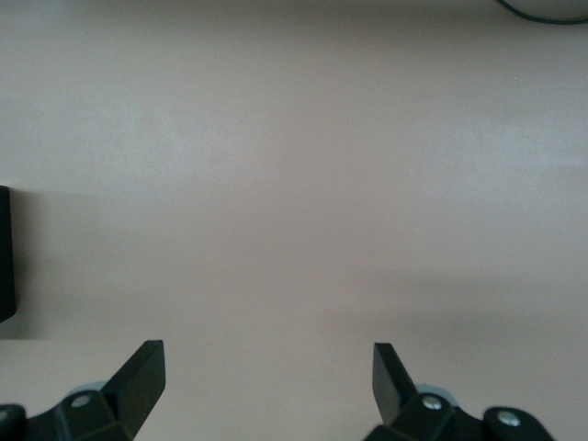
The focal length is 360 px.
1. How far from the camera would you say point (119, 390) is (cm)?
about 11.4 centimetres
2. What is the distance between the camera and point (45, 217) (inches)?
about 23.4 inches
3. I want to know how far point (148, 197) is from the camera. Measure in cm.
about 59.0 centimetres
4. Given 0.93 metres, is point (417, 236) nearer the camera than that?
yep
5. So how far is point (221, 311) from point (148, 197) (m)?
about 0.228 metres
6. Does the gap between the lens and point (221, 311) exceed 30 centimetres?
yep
